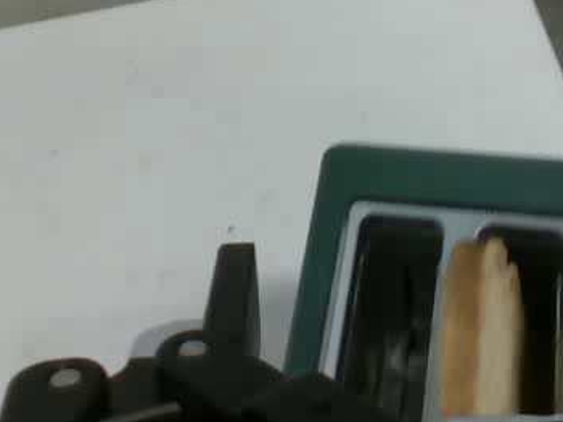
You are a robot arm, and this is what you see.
Between the point at (x=26, y=89) and the point at (x=31, y=16), the more distant from the lens is the point at (x=31, y=16).
Between the point at (x=349, y=322) and the point at (x=301, y=165), the more distant from the lens is the point at (x=301, y=165).
Between the point at (x=198, y=34) and the point at (x=50, y=8), the more distant from the lens is the point at (x=50, y=8).
The distance separating the point at (x=198, y=34) and the point at (x=31, y=16) is roughly 0.42 metres.
The point at (x=197, y=126) lies at roughly 0.63 metres from the camera.
